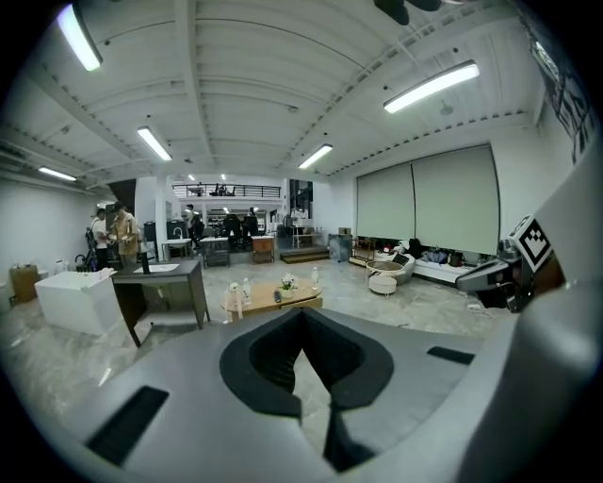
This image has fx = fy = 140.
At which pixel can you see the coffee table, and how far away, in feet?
(268, 298), 4.0 ft
